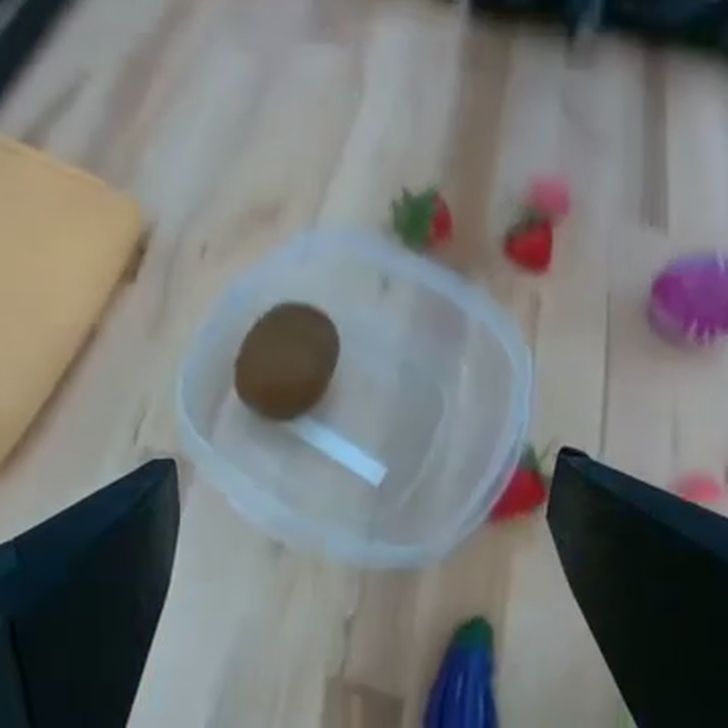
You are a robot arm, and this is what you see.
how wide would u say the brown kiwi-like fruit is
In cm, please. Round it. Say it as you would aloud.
Five centimetres
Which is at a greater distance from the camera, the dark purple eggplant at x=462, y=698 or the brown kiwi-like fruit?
The brown kiwi-like fruit
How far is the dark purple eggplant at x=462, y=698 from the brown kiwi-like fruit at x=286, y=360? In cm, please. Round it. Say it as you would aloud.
Eighteen centimetres
